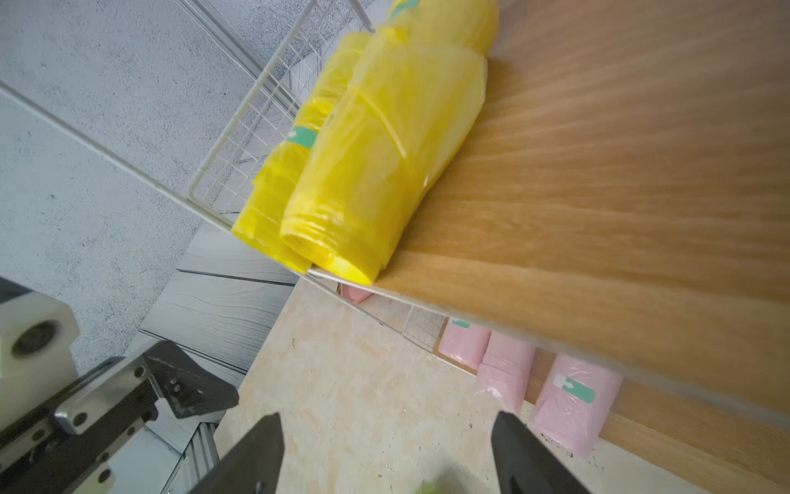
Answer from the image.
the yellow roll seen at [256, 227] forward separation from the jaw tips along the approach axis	6.6 centimetres.
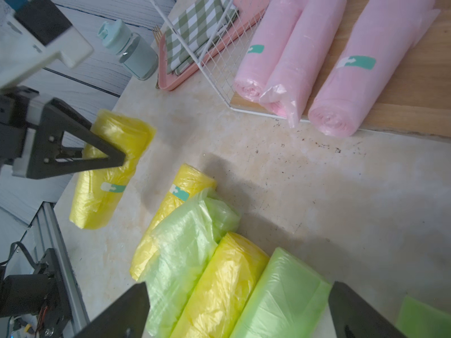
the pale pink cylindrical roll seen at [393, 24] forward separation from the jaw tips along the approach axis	12.4 centimetres.
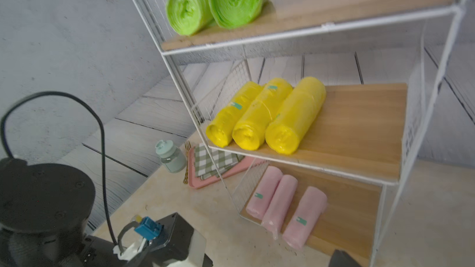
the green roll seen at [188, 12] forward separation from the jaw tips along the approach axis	21.1 centimetres.
